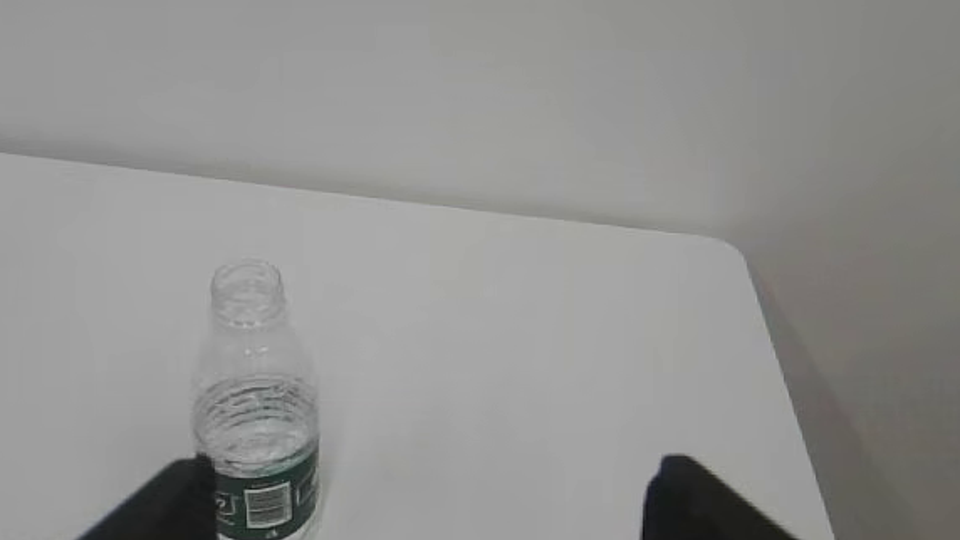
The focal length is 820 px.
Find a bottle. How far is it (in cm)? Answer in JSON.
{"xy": [259, 418], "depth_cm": 36.9}
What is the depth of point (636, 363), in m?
0.574
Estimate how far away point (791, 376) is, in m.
0.813
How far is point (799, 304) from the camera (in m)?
0.752
